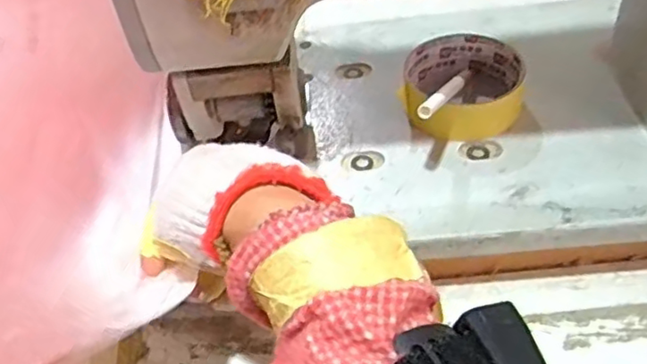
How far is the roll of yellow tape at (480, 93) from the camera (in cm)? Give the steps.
Endpoints: (400, 90), (523, 90)
Actual size ~ 8.5 cm
Size in the image = 523 - 400 = 123 px
Focal length ~ 640 px
Depth = focal length * actual size / size in the image = 640 * 8.5 / 123 = 44.2 cm
